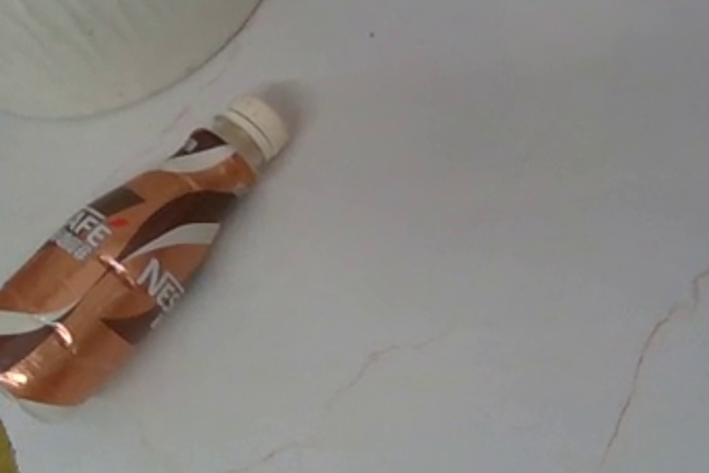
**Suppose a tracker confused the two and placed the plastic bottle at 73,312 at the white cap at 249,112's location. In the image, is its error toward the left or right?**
right

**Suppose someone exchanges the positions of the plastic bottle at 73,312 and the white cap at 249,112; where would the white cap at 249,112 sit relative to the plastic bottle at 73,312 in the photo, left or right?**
left

